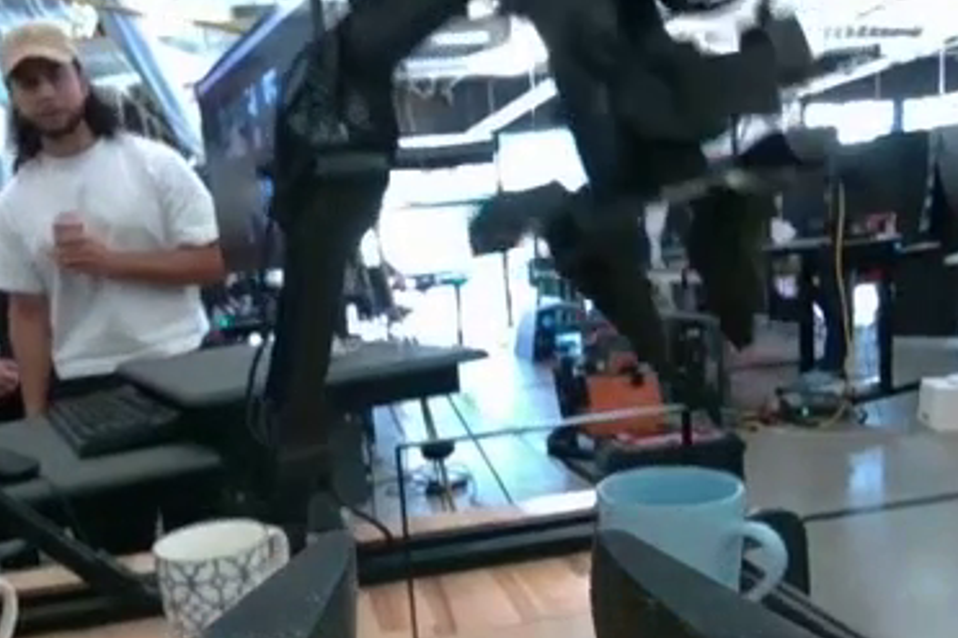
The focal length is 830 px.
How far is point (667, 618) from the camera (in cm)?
8.2
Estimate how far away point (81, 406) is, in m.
1.366
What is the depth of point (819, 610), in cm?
59.9
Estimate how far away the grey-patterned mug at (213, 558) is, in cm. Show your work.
Real size ≈ 8.7 cm
Edge pixels: (163, 598), (258, 523)
Size in the image = sqrt((258 - 163)^2 + (598 - 523)^2) = 121 px
Depth = focal length * real size / size in the image = 830 * 8.7 / 121 = 59.7 cm
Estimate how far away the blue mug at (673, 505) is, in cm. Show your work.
Real size ≈ 12.0 cm
Edge pixels: (611, 476), (789, 559)
Size in the image = sqrt((789 - 611)^2 + (559 - 476)^2) = 196 px
Depth = focal length * real size / size in the image = 830 * 12.0 / 196 = 50.8 cm
